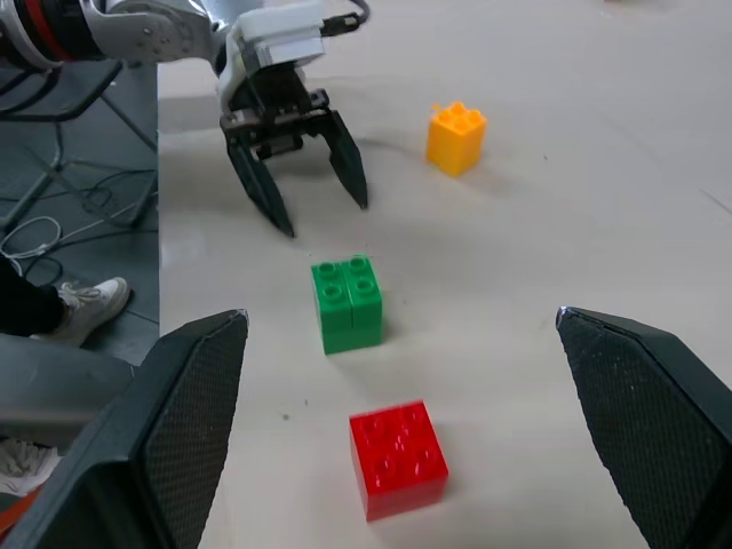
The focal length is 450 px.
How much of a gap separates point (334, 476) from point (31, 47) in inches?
12.52

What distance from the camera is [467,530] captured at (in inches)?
6.79

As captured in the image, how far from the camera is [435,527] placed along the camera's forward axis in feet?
0.572

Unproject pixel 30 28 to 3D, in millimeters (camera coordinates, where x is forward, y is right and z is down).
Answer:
(277, -205, -152)

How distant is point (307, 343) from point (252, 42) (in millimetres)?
163

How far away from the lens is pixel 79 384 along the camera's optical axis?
38.7 cm

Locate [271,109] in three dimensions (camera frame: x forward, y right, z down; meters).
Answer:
(0.285, -0.057, -0.103)

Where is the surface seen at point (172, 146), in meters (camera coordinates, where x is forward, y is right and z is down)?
(0.356, -0.150, -0.100)

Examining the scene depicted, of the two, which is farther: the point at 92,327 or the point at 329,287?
the point at 92,327

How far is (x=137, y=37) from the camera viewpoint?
287mm

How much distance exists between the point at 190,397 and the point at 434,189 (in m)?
0.272

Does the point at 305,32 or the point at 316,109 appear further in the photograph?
the point at 316,109

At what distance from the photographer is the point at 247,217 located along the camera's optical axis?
0.297 meters

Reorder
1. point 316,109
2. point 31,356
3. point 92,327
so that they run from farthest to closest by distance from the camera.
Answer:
point 92,327
point 31,356
point 316,109

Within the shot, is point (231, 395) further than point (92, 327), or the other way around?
point (92, 327)

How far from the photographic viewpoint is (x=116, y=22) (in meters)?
0.279

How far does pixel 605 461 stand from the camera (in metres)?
0.084

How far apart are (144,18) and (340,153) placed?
147mm

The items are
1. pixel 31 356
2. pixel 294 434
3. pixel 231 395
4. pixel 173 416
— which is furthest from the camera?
pixel 31 356

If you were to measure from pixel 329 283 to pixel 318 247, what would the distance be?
0.234 feet

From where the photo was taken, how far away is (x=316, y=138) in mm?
358

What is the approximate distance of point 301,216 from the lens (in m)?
0.298

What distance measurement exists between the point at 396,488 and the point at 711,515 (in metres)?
0.103
